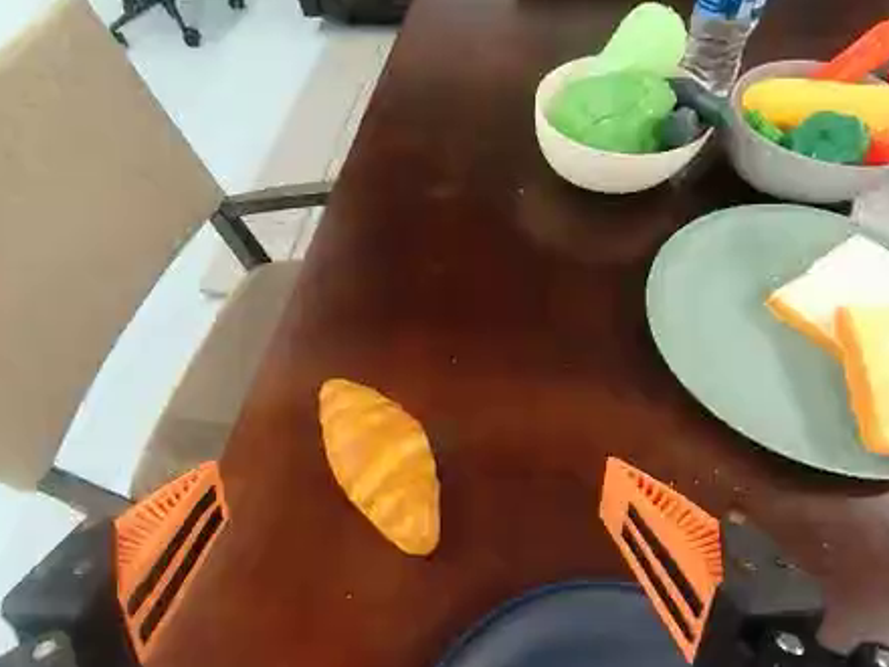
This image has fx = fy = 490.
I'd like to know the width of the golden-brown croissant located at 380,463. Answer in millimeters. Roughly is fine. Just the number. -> 66
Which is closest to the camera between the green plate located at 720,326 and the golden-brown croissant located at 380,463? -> golden-brown croissant
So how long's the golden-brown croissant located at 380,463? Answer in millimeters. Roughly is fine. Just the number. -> 122
